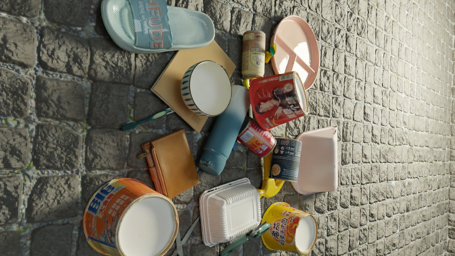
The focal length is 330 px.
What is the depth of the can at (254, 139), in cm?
82.3
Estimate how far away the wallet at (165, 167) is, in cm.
68.9
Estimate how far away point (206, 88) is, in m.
0.662
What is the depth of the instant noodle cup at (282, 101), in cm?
78.9
